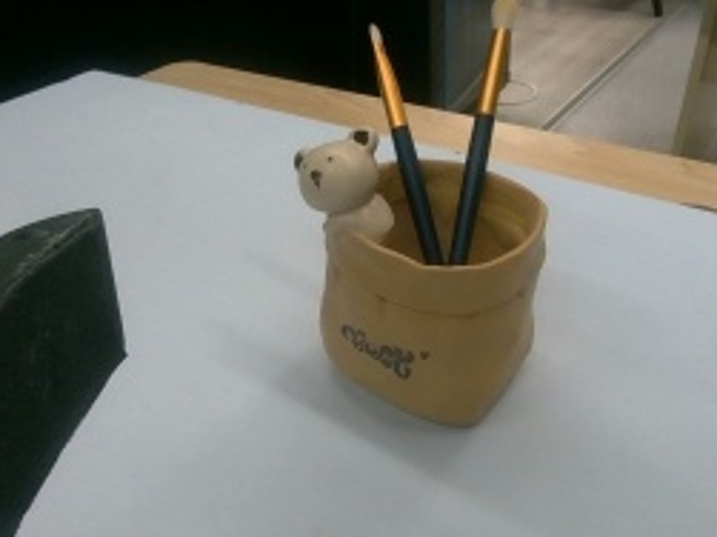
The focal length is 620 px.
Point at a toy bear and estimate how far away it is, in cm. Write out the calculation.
Position in the image: (338, 167)
Opposite edges: (335, 141), (350, 228)
Size in pixels = √((350 − 335)² + (228 − 141)²) = 88 px
Real size ≈ 2.9 cm
Depth = focal length × real size ÷ size in pixels = 620 × 2.9 ÷ 88 = 20.4 cm
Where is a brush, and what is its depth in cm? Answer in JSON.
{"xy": [389, 87], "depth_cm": 24.3}
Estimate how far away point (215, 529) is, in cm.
20.7
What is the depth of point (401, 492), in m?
0.214
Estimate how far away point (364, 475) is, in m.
0.220
